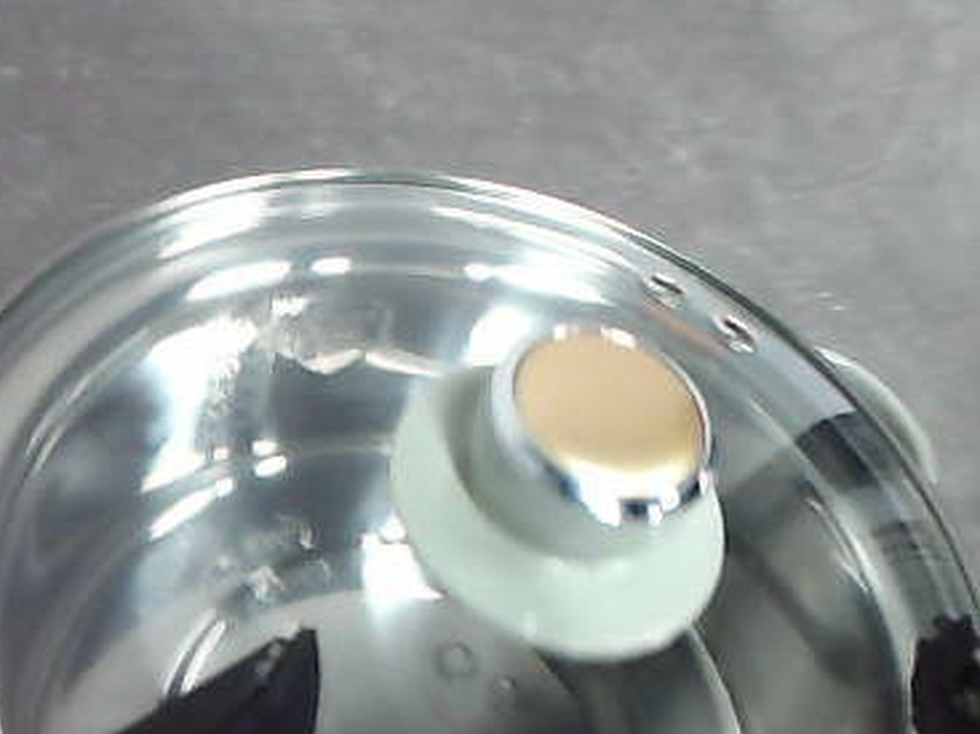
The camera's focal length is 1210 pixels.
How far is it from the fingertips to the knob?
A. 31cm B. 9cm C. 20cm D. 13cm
B
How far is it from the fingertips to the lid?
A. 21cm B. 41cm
A
